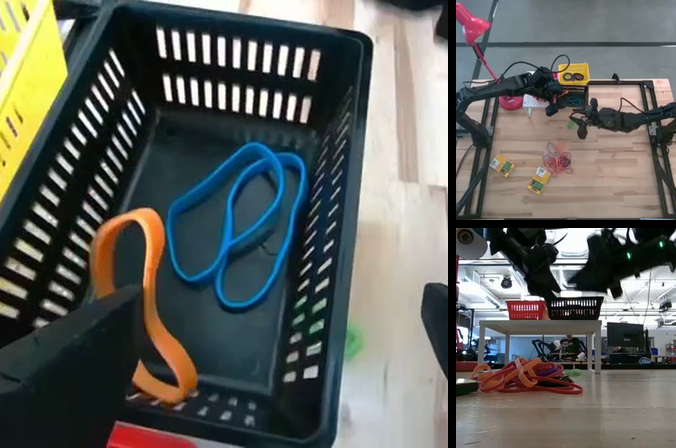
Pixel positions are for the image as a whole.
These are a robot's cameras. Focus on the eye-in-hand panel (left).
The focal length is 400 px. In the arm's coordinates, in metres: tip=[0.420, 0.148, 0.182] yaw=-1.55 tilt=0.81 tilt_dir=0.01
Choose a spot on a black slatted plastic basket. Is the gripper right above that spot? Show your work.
Black slatted plastic basket: at (196, 239)
Where the gripper would land: (276, 343)
Error right in the image ≈ -0.036 m
Error up in the image ≈ 0.049 m
Image right, in the arm's axes = (cos(yaw), sin(yaw)) = (cos(-1.55), sin(-1.55)) = (0.021, -1.000)
Image up, in the arm's axes = (-sin(yaw), cos(yaw)) = (1.000, 0.021)
Move = error right × image right + error up × image up = -0.036 × (0.021, -1.000) + 0.049 × (1.000, 0.021) = (0.048, 0.037) m
Target = tip + move = (0.420, 0.148) + (0.048, 0.037) = (0.468, 0.185) m
Length of the move = √(0.048² + 0.037²) = 0.061 m
Lined up (within 0.02 m)? 0.061 ≥ 0.02, so no
